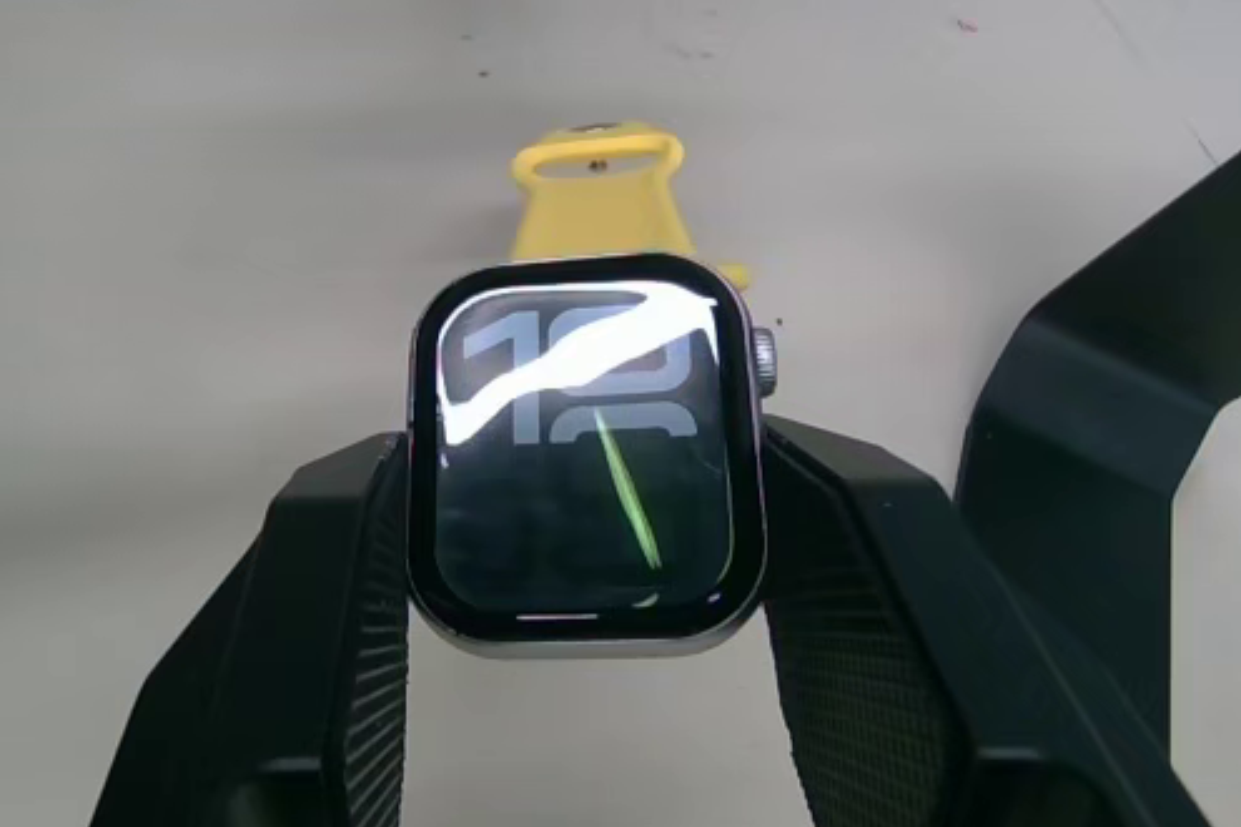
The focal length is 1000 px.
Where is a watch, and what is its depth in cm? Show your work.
Location: (585, 389)
Edge pixels: (586, 651), (594, 258)
Size in pixels = √((594 − 586)² + (651 − 258)²) = 393 px
Real size ≈ 3.8 cm
Distance = focal length × real size / size in pixels = 1000 × 3.8 / 393 = 9.7 cm
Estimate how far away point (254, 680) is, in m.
0.062
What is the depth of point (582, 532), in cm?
9.1
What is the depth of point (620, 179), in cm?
16.6
